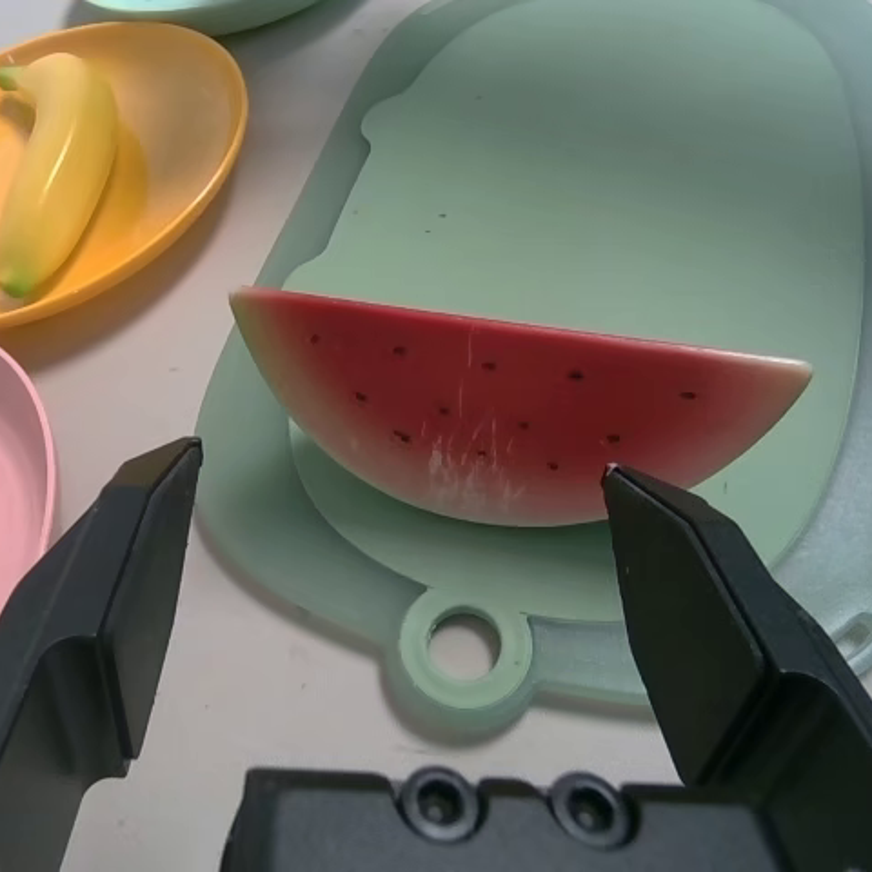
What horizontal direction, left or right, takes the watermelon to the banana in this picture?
left
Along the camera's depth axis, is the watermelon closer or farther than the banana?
closer
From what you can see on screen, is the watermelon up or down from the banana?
down
